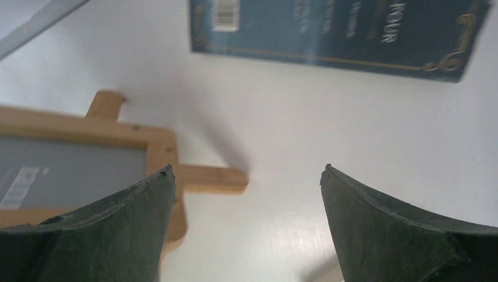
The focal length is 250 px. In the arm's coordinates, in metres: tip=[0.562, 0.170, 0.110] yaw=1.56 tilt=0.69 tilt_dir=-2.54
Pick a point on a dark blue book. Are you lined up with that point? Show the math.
Dark blue book: at (335, 29)
Where the gripper would land if lowered vertically: (294, 127)
Offset right in the image ≈ 0.030 m
Offset up in the image ≈ 0.081 m
Image right, in the arm's axes = (cos(yaw), sin(yaw)) = (cos(1.56), sin(1.56)) = (0.011, 1.000)
Image up, in the arm's axes = (-sin(yaw), cos(yaw)) = (-1.000, 0.011)
Move = offset right * image right + offset up * image up = 0.030 * (0.011, 1.000) + 0.081 * (-1.000, 0.011) = (-0.081, 0.031) m
New position = tip + move = (0.562, 0.170) + (-0.081, 0.031) = (0.481, 0.201) m
Length of the move = sqrt((-0.081)^2 + 0.031^2) = 0.087 m
Lined up (within 0.02 m)? 0.087 >= 0.02, so no
